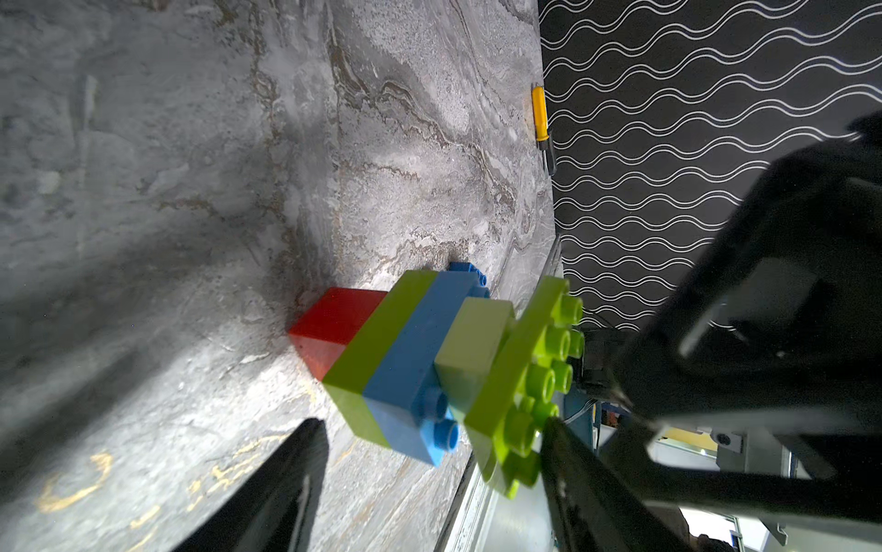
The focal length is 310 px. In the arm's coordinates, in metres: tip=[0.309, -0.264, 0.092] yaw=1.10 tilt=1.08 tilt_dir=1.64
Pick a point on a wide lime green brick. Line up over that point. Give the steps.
Wide lime green brick: at (520, 382)
Going straight down, the gripper lands at: (435, 435)
Gap right in the image ≈ 0.003 m
Gap up in the image ≈ 0.019 m
Image right, in the arm's axes = (cos(yaw), sin(yaw)) = (cos(1.10), sin(1.10)) = (0.454, 0.891)
Image up, in the arm's axes = (-sin(yaw), cos(yaw)) = (-0.891, 0.454)
Move = gap right × image right + gap up × image up = 0.003 × (0.454, 0.891) + 0.019 × (-0.891, 0.454) = (-0.016, 0.011) m
Goal = tip + move = (0.309, -0.264) + (-0.016, 0.011) = (0.293, -0.253) m
Length of the move = √((-0.016)² + 0.011²) = 0.019 m
Lined up already (within 0.02 m)? 0.019 < 0.02, so yes
